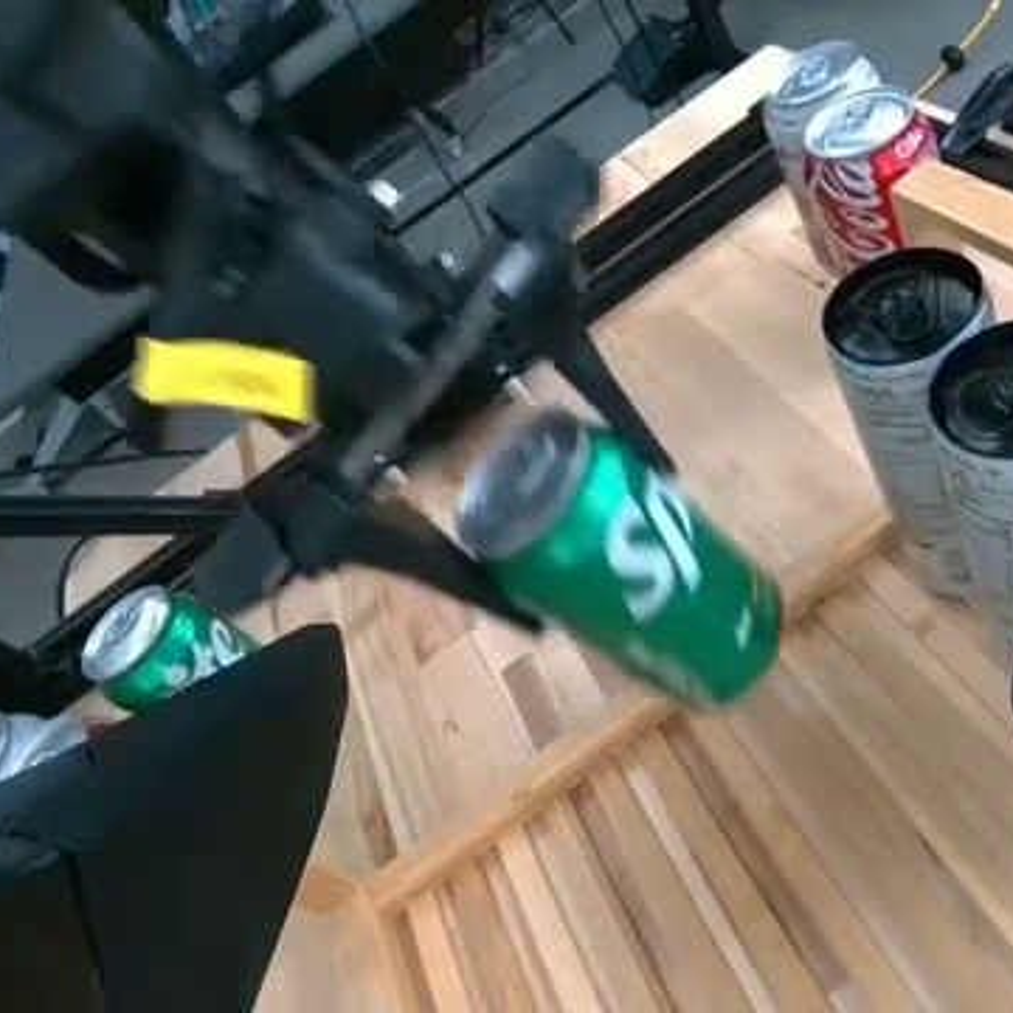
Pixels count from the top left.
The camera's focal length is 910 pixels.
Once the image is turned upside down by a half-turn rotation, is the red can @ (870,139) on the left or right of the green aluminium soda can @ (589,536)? left
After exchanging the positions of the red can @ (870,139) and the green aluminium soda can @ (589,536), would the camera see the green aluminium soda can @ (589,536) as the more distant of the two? yes
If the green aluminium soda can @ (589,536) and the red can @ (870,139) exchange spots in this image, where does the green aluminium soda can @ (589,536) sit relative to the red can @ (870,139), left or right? right
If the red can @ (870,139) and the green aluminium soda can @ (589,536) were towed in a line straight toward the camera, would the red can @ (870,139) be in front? no
